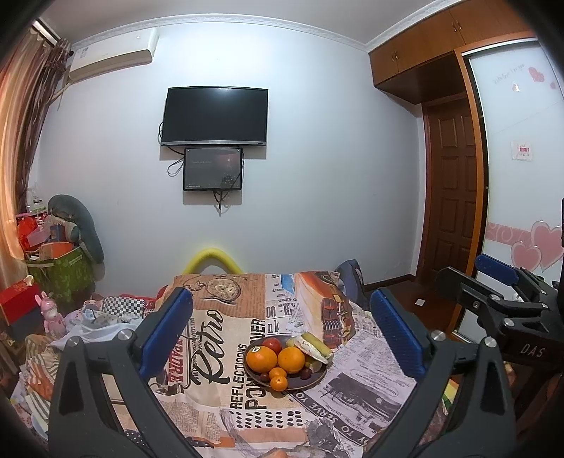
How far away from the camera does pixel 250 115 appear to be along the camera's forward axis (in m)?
1.341

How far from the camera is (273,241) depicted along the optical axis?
1618 mm

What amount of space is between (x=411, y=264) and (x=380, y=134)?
1480mm

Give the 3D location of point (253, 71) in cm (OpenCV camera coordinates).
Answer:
(-22.4, -118.8, 134.2)

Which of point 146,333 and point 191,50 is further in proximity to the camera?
point 191,50

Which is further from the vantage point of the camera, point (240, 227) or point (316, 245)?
point (316, 245)

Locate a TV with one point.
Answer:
[214,116]

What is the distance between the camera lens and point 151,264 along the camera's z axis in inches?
53.63

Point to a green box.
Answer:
(61, 273)

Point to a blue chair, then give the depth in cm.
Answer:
(351,278), 162.2 cm

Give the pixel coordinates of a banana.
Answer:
(317, 344)

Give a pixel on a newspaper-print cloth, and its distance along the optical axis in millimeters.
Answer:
[225, 334], 533 millimeters

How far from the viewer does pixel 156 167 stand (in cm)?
127.5

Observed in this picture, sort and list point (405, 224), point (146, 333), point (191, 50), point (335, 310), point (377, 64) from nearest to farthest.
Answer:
point (146, 333)
point (335, 310)
point (191, 50)
point (377, 64)
point (405, 224)

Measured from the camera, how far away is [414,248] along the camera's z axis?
2123 millimetres

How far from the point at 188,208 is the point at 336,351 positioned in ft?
4.219

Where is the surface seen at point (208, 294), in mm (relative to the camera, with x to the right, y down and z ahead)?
(-251, 227, 682)

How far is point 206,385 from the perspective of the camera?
34.7 cm

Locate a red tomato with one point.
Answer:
(272,344)

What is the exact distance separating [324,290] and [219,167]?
1013 mm

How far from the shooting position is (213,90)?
48.38 inches

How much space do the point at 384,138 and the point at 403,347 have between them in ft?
6.965

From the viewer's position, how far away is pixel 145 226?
1.312m
